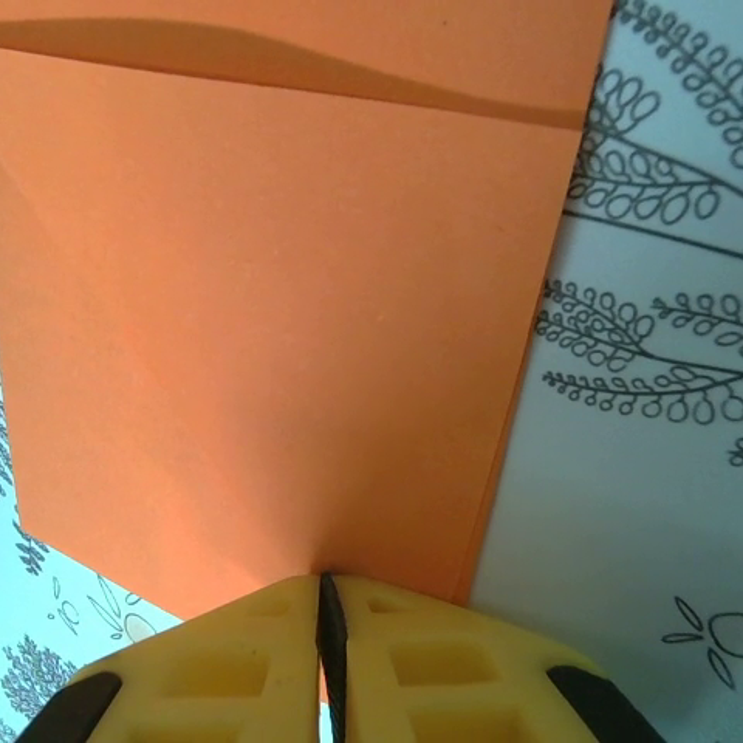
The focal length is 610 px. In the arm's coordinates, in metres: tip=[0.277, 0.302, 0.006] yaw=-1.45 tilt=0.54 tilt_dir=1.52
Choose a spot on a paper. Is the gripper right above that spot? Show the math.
Paper: at (260, 310)
Where the gripper would land: (334, 601)
Offset right in the picture ≈ -0.010 m
Offset up in the picture ≈ 0.044 m
Picture right, in the arm's axes = (cos(yaw), sin(yaw)) = (cos(-1.45), sin(-1.45)) = (0.121, -0.993)
Picture up, in the arm's axes = (-sin(yaw), cos(yaw)) = (0.993, 0.121)
Move = offset right × picture right + offset up × picture up = -0.010 × (0.121, -0.993) + 0.044 × (0.993, 0.121) = (0.042, 0.015) m
Goal = tip + move = (0.277, 0.302) + (0.042, 0.015) = (0.319, 0.317) m
Distance to move = √(0.042² + 0.015²) = 0.045 m
Lined up (within 0.02 m)? 0.045 ≥ 0.02, so no
